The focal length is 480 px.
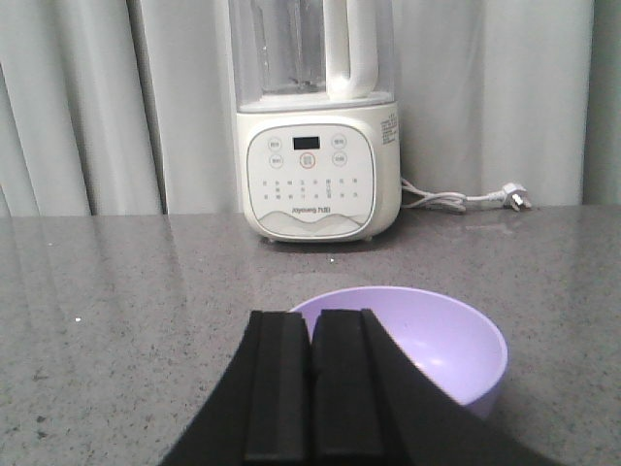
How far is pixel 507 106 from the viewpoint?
67.1cm

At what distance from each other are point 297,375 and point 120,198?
79.3 cm

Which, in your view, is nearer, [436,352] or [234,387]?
[234,387]

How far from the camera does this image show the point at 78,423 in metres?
0.31

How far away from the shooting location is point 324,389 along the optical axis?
83 mm

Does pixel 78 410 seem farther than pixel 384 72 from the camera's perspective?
No

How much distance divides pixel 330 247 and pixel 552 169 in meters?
0.34

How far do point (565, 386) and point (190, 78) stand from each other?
2.070 ft

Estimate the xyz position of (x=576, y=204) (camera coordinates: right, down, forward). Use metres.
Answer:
(0.368, -0.018, 0.672)

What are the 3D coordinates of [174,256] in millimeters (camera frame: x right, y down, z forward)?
(-169, 49, 598)

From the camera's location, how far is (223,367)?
360 mm

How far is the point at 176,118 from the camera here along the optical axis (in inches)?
29.32

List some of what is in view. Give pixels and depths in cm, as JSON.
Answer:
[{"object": "bowl", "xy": [437, 340], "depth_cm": 31.2}]

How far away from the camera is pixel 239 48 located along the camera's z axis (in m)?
0.60

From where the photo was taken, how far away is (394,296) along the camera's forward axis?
33.1cm

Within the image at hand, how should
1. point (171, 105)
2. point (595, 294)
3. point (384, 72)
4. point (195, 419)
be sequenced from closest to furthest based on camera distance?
point (195, 419) < point (595, 294) < point (384, 72) < point (171, 105)

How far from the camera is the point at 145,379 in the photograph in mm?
355

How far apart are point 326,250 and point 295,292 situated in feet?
0.37
